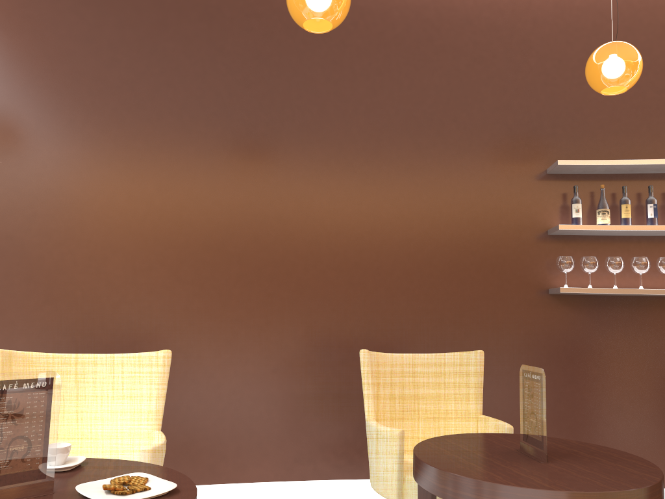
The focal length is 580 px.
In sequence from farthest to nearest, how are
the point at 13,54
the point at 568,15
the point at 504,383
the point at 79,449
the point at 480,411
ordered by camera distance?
1. the point at 568,15
2. the point at 504,383
3. the point at 13,54
4. the point at 480,411
5. the point at 79,449

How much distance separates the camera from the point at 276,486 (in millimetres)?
3849

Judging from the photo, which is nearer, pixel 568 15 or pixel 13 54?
pixel 13 54

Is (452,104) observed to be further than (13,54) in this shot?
Yes

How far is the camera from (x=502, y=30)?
429 cm

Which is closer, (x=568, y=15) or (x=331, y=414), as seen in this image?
(x=331, y=414)

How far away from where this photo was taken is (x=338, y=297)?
13.0ft

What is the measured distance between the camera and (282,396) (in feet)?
12.5

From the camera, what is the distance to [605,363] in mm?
3979

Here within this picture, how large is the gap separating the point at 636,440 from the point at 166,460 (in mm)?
3108

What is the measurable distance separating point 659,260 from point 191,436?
328 centimetres

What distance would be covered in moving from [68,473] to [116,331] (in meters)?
1.88

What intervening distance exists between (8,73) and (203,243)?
1.56m

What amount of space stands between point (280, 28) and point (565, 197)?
2.36 meters

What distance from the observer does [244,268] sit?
3848 millimetres

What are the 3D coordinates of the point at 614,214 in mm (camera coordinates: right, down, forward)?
(1996, -246, 4083)

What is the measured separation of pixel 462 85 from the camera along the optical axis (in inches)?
167

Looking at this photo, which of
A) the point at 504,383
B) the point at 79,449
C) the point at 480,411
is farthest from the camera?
the point at 504,383

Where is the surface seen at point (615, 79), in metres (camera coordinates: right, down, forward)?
(1.57, -0.94, 3.19)

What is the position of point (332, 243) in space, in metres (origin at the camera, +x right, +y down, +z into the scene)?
(0.00, -0.04, 4.00)

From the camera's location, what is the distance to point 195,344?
12.2 ft

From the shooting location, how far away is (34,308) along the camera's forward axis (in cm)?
345

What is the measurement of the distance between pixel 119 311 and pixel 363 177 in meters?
1.86
